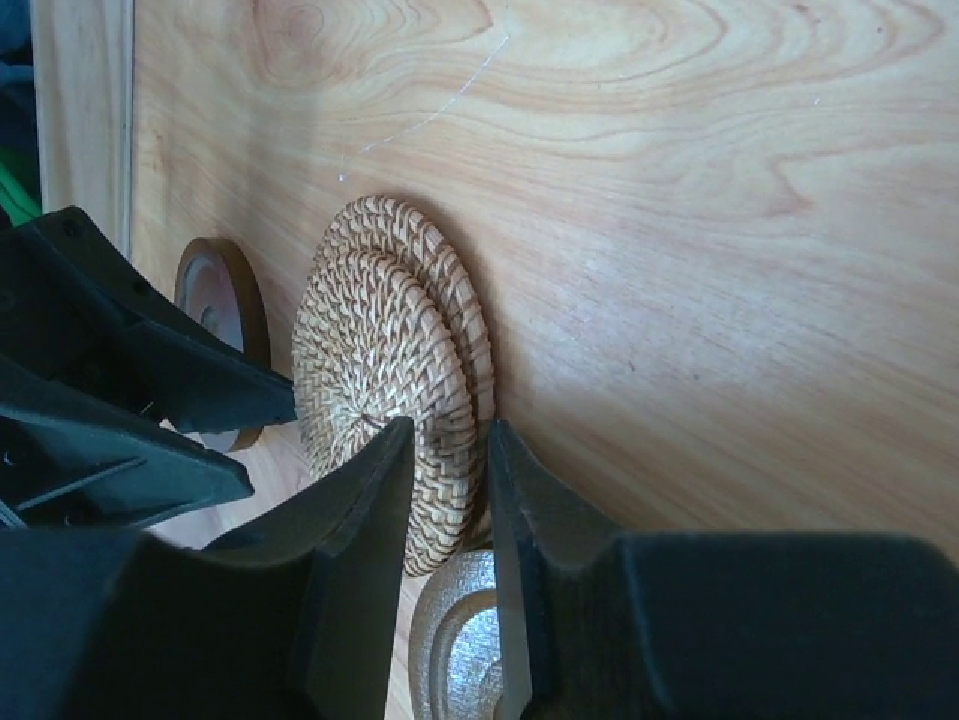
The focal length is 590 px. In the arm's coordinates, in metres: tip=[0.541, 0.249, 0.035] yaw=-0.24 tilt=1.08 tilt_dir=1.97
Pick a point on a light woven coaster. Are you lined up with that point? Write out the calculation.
Light woven coaster: at (375, 351)
Where the gripper would land if lowered straight down: (450, 432)
Gap right in the image ≈ -0.031 m
Gap up in the image ≈ 0.019 m
Image right, in the arm's axes = (cos(yaw), sin(yaw)) = (cos(-0.24), sin(-0.24)) = (0.971, -0.238)
Image up, in the arm's axes = (-sin(yaw), cos(yaw)) = (0.238, 0.971)
Move = gap right * image right + gap up * image up = -0.031 * (0.971, -0.238) + 0.019 * (0.238, 0.971) = (-0.026, 0.026) m
New position = tip + move = (0.541, 0.249) + (-0.026, 0.026) = (0.515, 0.275) m
Distance to move = sqrt((-0.026)^2 + 0.026^2) = 0.037 m
Lined up (within 0.02 m)? 0.037 >= 0.02, so no
